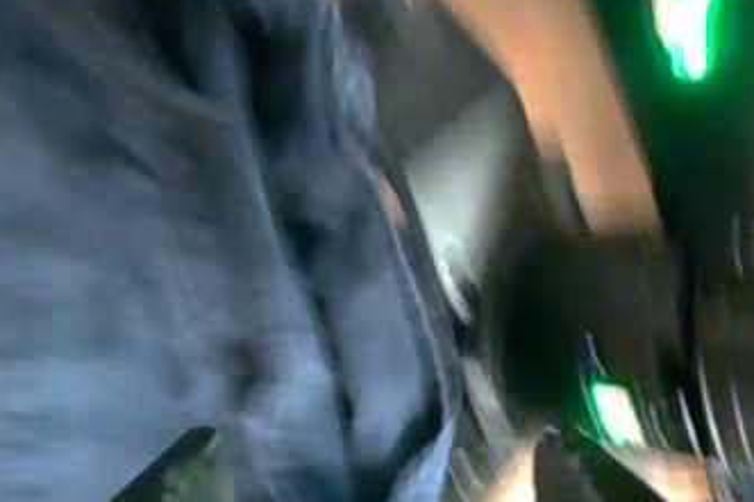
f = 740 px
Check: the denim located at (12, 103) lies to the left of the end effector? Yes or no?
=> yes
How far forward of the tool tip is the denim located at (12, 103), along the tool axis?
=> 126 mm
